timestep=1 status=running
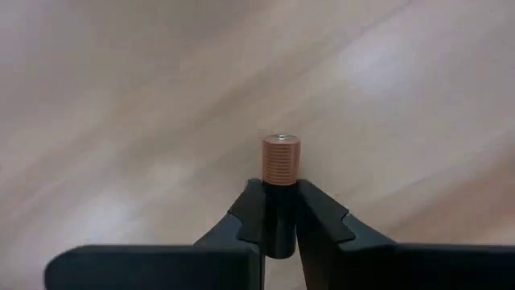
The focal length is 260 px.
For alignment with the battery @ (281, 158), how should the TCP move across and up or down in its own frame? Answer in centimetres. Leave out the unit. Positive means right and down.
(-0.2, -1.9)

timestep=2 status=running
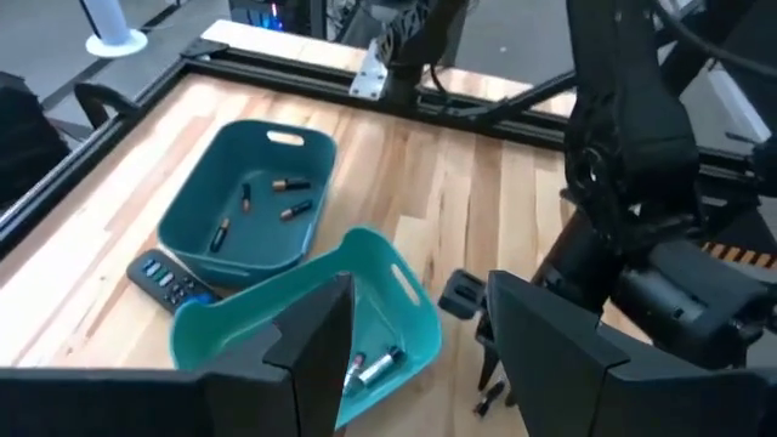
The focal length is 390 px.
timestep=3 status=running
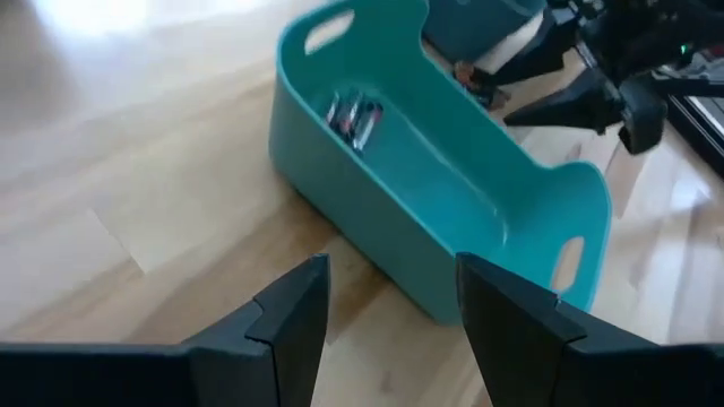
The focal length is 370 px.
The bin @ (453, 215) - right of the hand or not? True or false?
true

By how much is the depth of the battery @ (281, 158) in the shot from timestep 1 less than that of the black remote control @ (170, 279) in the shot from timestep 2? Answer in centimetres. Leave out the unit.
31.5

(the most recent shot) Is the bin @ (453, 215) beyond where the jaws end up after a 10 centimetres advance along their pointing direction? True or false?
true

